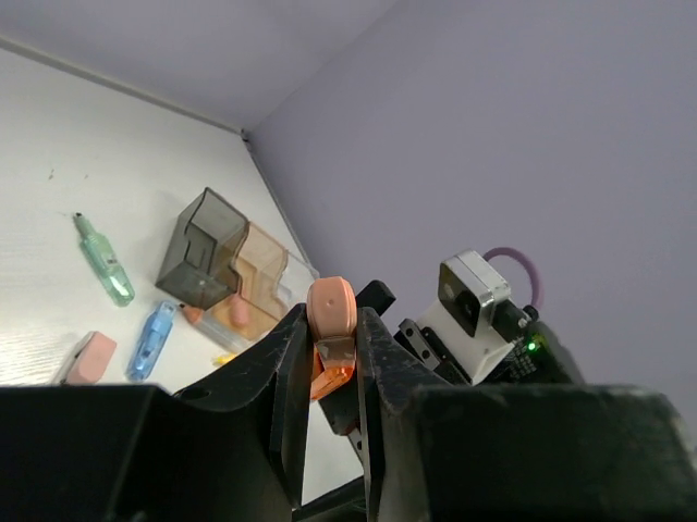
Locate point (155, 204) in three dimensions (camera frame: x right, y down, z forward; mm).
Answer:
(-275, -87, 593)

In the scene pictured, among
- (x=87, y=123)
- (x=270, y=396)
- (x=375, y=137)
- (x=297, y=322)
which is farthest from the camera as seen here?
(x=375, y=137)

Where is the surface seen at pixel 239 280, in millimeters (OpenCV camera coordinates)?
(-145, 16, 548)

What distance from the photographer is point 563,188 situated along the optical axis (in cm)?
70.8

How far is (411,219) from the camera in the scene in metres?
0.832

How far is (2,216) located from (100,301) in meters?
0.119

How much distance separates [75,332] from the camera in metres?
0.409

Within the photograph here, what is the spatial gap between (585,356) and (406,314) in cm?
31.6

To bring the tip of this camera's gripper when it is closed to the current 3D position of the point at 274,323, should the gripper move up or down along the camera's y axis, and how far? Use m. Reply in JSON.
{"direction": "down", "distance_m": 0.059}

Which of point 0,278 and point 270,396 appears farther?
point 0,278

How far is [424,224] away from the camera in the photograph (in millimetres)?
820

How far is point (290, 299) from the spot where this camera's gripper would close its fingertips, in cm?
60.3

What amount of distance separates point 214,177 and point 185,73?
0.192 m

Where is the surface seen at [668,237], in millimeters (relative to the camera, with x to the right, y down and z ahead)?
(483, -45, 644)

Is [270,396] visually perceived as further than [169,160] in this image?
No

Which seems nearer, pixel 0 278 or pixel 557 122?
pixel 0 278

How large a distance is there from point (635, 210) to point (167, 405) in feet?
2.573

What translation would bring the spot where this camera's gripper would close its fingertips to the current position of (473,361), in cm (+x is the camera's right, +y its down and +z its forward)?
(8.2, 4.3, 11.7)

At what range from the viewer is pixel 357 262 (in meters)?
0.885

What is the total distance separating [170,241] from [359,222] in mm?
404

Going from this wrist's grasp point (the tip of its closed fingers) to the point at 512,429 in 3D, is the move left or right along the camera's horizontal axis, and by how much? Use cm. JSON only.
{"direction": "right", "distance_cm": 1.8}

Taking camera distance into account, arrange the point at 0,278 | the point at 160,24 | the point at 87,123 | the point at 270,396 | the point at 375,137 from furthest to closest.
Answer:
the point at 375,137
the point at 160,24
the point at 87,123
the point at 0,278
the point at 270,396

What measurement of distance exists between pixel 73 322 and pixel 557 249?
2.280ft

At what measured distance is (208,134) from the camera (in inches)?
32.07

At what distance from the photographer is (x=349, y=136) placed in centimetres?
88.3

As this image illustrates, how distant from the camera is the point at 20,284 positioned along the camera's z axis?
0.389m

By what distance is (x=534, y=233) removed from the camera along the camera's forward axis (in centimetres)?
73.2
